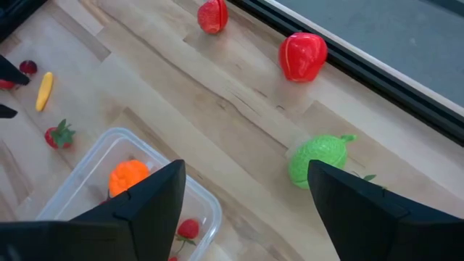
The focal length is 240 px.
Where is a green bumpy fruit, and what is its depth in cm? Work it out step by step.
Location: (324, 148)
Edge pixels: (289, 176), (355, 136)
Apparent span = sqrt((355 - 289)^2 + (176 - 136)^2) = 77 px
Actual span: about 8.7 cm
Depth = focal length * actual span / apparent span = 240 * 8.7 / 77 = 27.1 cm
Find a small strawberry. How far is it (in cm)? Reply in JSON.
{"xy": [59, 134], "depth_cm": 33.3}
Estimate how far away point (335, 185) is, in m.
0.085
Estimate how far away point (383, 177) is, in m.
0.274
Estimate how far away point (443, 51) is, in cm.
112.5
